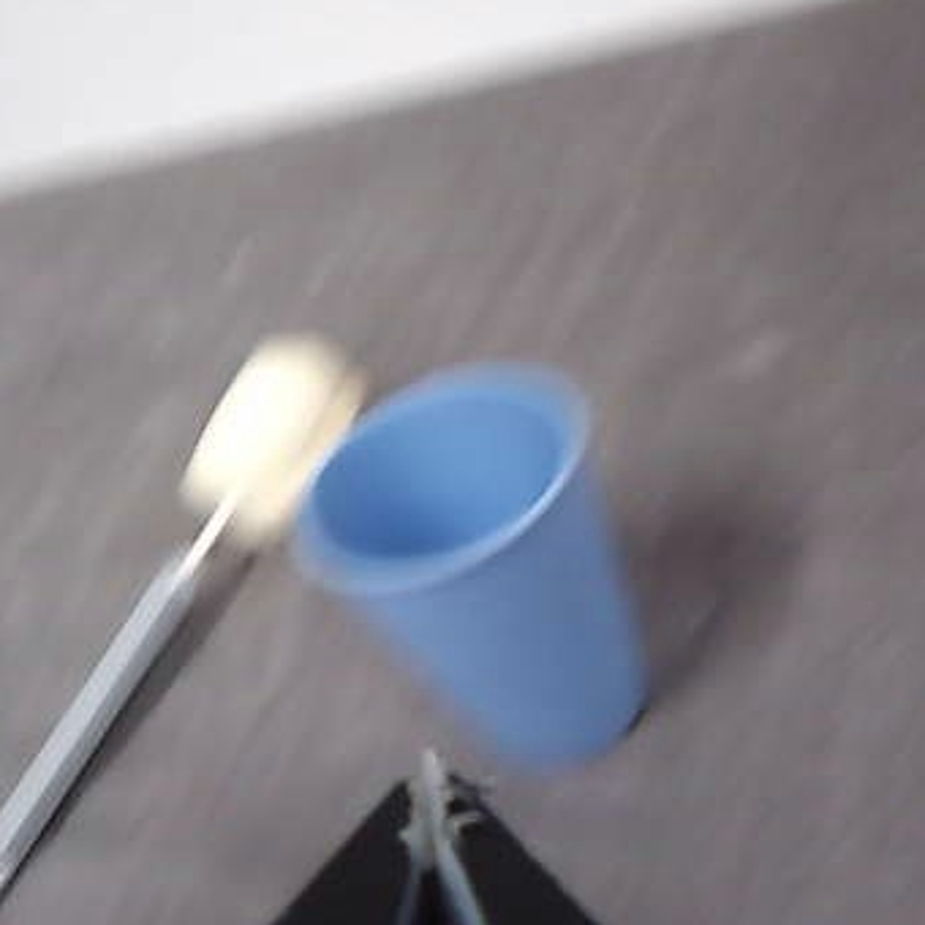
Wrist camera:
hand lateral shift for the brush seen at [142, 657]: left by 11.5 centimetres
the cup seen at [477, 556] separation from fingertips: 16.9 centimetres
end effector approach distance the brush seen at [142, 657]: 32.9 centimetres
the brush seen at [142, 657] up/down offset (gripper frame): down by 13.5 centimetres
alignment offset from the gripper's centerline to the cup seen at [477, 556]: right by 1.1 centimetres, down by 3.1 centimetres
